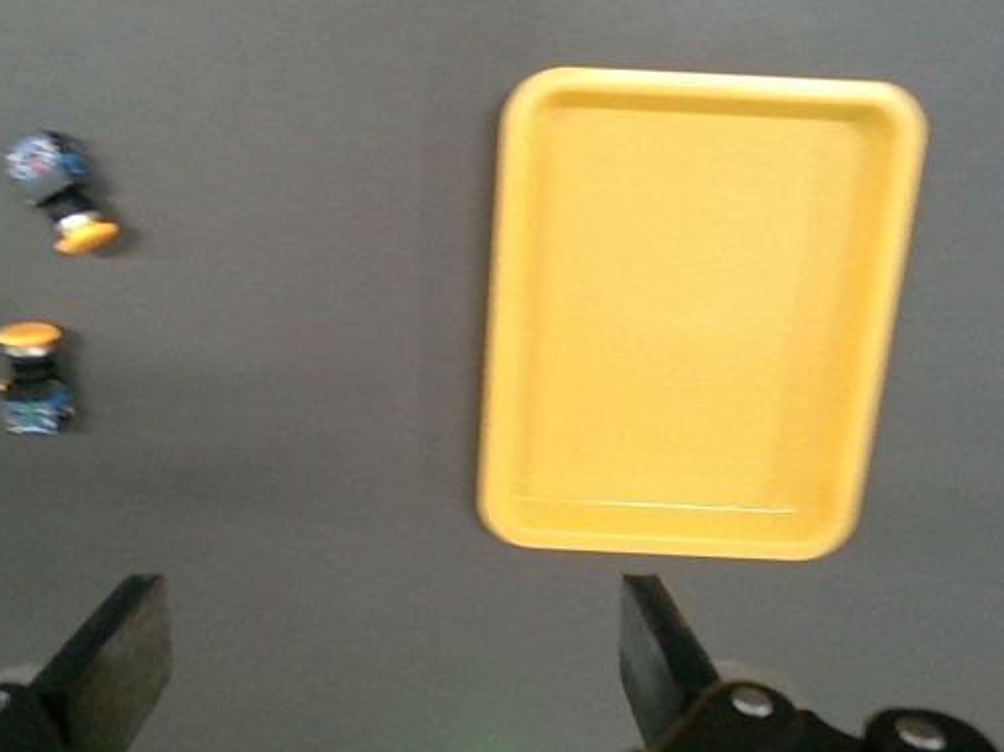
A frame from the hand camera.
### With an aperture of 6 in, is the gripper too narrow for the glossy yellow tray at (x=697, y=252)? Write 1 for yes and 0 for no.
1

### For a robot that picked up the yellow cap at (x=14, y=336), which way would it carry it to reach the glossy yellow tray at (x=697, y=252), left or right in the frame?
right

